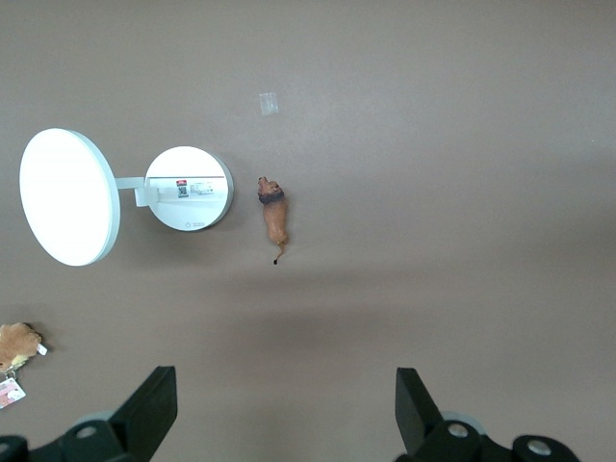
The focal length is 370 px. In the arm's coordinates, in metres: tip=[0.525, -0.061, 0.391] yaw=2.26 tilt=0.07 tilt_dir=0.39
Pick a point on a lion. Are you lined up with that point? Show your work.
Lion: at (276, 218)
Where the gripper would land: (309, 235)
Gap right in the picture ≈ -0.043 m
Gap up in the picture ≈ 0.031 m
Picture right, in the arm's axes = (cos(yaw), sin(yaw)) = (cos(2.26), sin(2.26)) = (-0.636, 0.772)
Picture up, in the arm's axes = (-sin(yaw), cos(yaw)) = (-0.772, -0.636)
Move = gap right · picture right + gap up · picture up = -0.043 · (-0.636, 0.772) + 0.031 · (-0.772, -0.636) = (0.003, -0.053) m
Goal = tip + move = (0.525, -0.061) + (0.003, -0.053) = (0.528, -0.114) m
Distance to move = √(0.003² + (-0.053)²) = 0.053 m
Lined up (within 0.02 m)? 0.053 ≥ 0.02, so no
